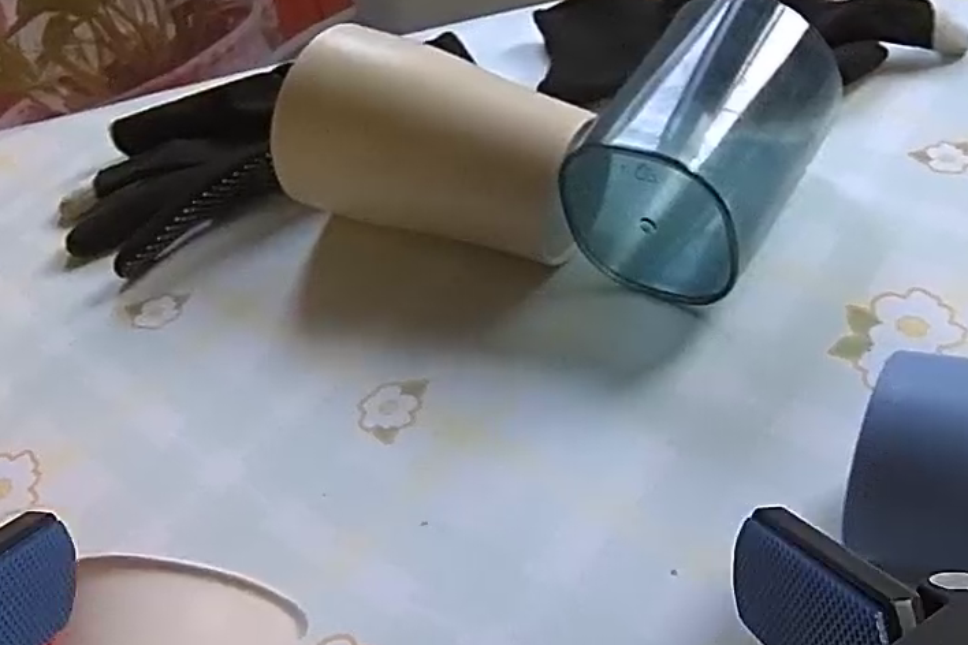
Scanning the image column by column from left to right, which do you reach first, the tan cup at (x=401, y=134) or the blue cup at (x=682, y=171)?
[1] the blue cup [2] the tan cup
[2]
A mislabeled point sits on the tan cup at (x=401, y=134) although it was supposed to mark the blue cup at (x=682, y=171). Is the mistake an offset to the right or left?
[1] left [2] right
[1]
